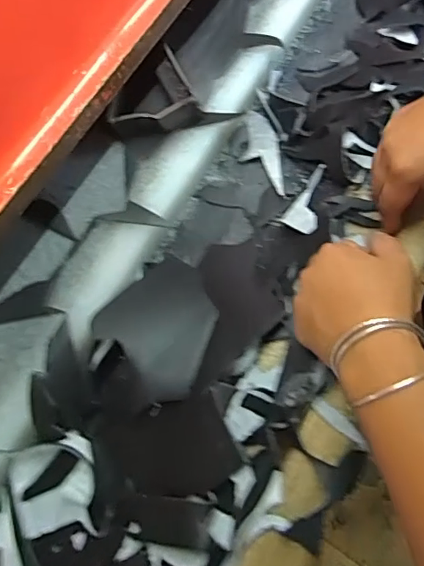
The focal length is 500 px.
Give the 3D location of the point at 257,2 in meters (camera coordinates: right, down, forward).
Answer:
(0.049, -0.314, 0.515)

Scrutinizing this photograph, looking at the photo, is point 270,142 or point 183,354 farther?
point 270,142

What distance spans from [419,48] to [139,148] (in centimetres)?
30.5

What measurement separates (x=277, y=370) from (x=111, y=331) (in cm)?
14.7

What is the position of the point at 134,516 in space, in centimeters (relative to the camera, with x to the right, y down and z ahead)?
(-5.4, 17.1, 43.1)

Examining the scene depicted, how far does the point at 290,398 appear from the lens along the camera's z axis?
0.42m

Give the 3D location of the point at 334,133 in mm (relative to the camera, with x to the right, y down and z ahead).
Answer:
(121, -147, 469)

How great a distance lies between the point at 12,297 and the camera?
0.48m

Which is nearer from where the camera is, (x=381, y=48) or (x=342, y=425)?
(x=342, y=425)

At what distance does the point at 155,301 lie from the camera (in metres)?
0.47

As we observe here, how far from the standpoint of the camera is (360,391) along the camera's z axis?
30.7 centimetres

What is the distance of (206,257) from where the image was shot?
0.48 m

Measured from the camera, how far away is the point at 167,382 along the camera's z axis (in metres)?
0.45

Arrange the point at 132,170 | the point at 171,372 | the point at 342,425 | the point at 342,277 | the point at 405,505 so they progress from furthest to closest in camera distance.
the point at 132,170
the point at 171,372
the point at 342,425
the point at 342,277
the point at 405,505

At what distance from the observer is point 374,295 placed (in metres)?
0.33

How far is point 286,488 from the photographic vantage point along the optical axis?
38.1 cm

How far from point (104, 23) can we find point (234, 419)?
364 mm

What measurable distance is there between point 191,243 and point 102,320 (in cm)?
10.9

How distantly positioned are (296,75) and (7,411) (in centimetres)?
42.5

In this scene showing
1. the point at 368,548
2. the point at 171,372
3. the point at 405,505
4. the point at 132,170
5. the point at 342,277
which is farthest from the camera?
the point at 368,548

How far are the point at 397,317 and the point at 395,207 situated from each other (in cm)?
10.3

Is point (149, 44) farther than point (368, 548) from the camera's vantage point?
No

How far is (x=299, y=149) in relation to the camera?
1.606 ft
